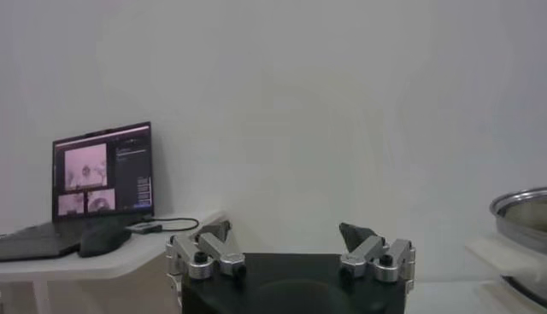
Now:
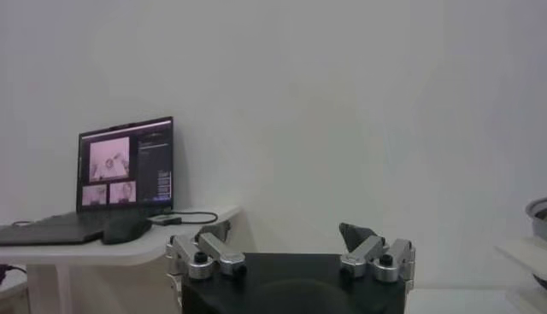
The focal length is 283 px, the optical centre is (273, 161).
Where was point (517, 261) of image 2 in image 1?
[480, 258]
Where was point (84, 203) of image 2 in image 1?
[60, 213]
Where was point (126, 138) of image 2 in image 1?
[103, 145]
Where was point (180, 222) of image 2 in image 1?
[161, 229]
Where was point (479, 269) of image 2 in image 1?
[452, 262]
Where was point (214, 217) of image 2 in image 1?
[196, 223]
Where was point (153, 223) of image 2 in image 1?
[132, 232]
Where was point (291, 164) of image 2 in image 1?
[271, 167]
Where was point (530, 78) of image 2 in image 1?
[494, 80]
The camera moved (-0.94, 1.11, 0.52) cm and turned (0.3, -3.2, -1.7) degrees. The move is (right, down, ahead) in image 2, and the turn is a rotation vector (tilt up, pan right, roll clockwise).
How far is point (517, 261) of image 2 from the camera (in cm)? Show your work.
Same point in image 1: (480, 258)
Lens distortion: small
Corrected for the turn = (480, 258) rotated by (-0.3, 3.2, 1.7) degrees = (503, 271)
Shift in x = 503 − 517 = -14 px
Pixels from centre = 503 − 273 = 230 px
Depth = (focal length × move right − pixels from centre × move ahead) ÷ shift = (283 × (-0.94) − 230 × 0.52) ÷ (-14) = (-266.02 − 119.6) ÷ (-14) = -385.62 ÷ (-14) = 27.5 cm
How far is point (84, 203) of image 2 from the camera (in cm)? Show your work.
Same point in image 1: (60, 213)
Lens distortion: small
Corrected for the turn = (60, 213) rotated by (-0.3, 3.2, 1.7) degrees = (82, 207)
Shift in y = 207 − 203 = 4 px, too small to triangulate
Estimated depth ≈ 80.3 cm
